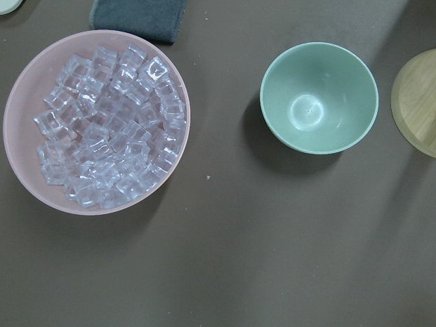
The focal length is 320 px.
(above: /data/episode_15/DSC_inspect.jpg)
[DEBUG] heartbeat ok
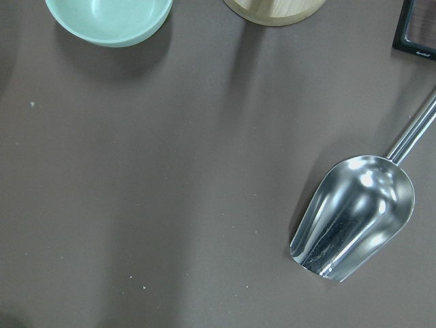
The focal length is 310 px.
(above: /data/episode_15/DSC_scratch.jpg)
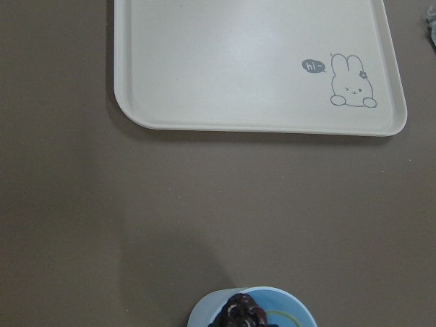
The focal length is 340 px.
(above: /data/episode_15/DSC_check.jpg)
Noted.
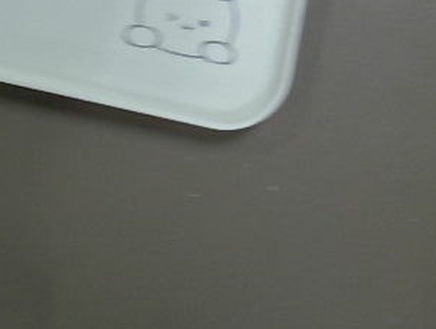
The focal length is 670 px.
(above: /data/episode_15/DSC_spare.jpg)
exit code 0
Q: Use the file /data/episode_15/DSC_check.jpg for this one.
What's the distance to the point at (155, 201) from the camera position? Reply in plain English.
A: The camera is 27.5 cm from the point at (155, 201).
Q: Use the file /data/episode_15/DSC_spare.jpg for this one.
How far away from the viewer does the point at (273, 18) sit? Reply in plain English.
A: Roughly 36.5 cm.
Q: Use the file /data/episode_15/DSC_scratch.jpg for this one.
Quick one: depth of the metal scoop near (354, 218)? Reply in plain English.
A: The metal scoop near (354, 218) sits about 34.7 cm away.
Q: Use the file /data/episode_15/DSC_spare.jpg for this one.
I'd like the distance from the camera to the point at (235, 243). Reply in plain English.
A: The depth is 36.2 cm.
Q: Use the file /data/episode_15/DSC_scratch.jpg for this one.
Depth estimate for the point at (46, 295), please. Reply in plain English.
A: Maybe 35.9 cm.
